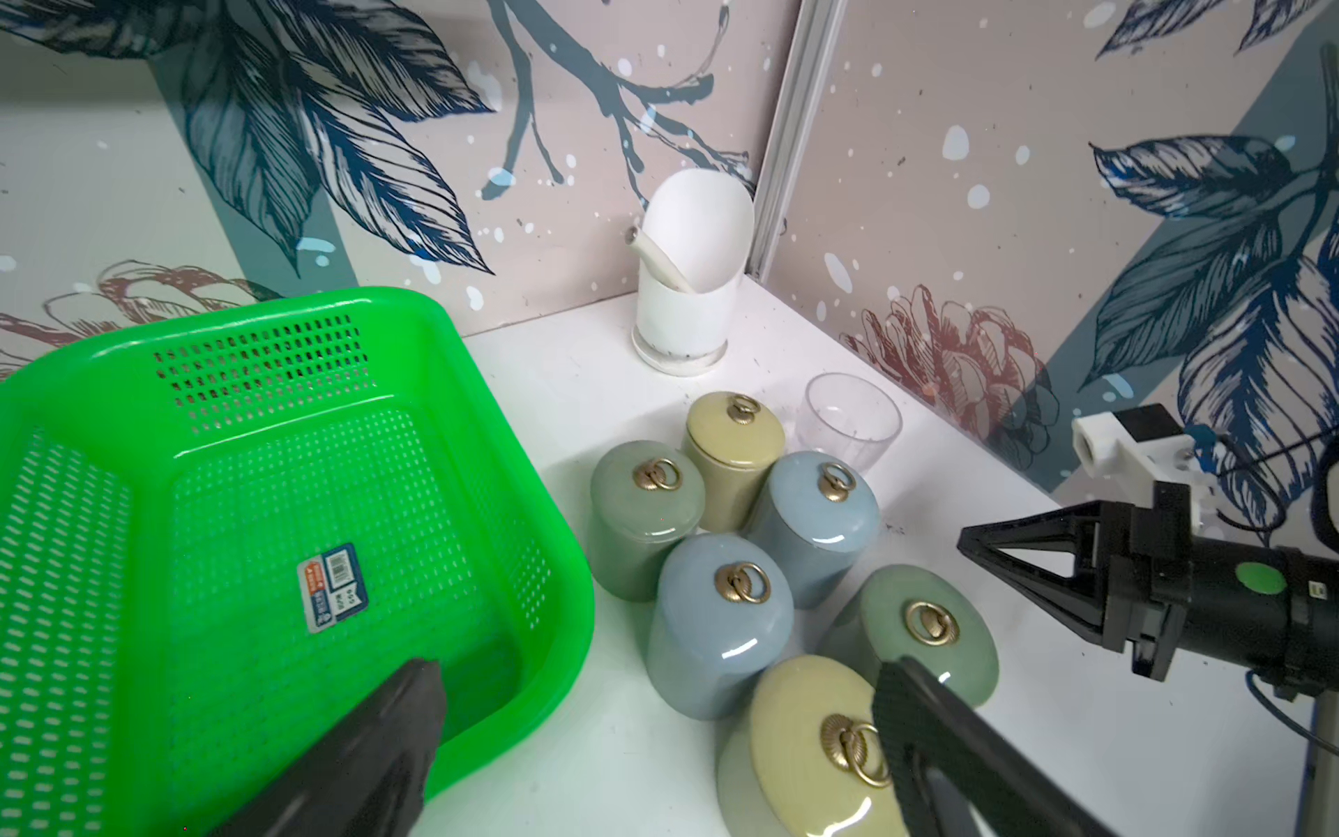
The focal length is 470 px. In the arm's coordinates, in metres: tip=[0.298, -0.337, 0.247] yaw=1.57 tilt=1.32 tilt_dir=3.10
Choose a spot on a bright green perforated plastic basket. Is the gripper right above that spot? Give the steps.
Bright green perforated plastic basket: at (290, 472)
Going straight down, the gripper lands: below the picture
Offset right in the picture ≈ -0.272 m
Offset up in the picture ≈ 0.220 m
Picture right, in the arm's axes = (cos(yaw), sin(yaw)) = (cos(1.57), sin(1.57)) = (0.001, 1.000)
Picture up, in the arm's axes = (-sin(yaw), cos(yaw)) = (-1.000, 0.001)
Move = offset right * picture right + offset up * picture up = -0.272 * (0.001, 1.000) + 0.220 * (-1.000, 0.001) = (-0.220, -0.272) m
New position = tip + move = (0.298, -0.337) + (-0.220, -0.272) = (0.078, -0.609) m
Distance to move = sqrt((-0.220)^2 + (-0.272)^2) = 0.350 m
Lined up (within 0.02 m)? 0.350 >= 0.02, so no
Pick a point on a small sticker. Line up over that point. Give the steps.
Small sticker: at (332, 587)
Going straight down, the gripper lands: below the picture
Offset right in the picture ≈ -0.196 m
Offset up in the picture ≈ 0.131 m
Picture right, in the arm's axes = (cos(yaw), sin(yaw)) = (cos(1.57), sin(1.57)) = (0.001, 1.000)
Picture up, in the arm's axes = (-sin(yaw), cos(yaw)) = (-1.000, 0.001)
Move = offset right * picture right + offset up * picture up = -0.196 * (0.001, 1.000) + 0.131 * (-1.000, 0.001) = (-0.131, -0.196) m
New position = tip + move = (0.298, -0.337) + (-0.131, -0.196) = (0.167, -0.533) m
Distance to move = sqrt((-0.131)^2 + (-0.196)^2) = 0.236 m
Lined up already (within 0.02 m)? 0.236 >= 0.02, so no
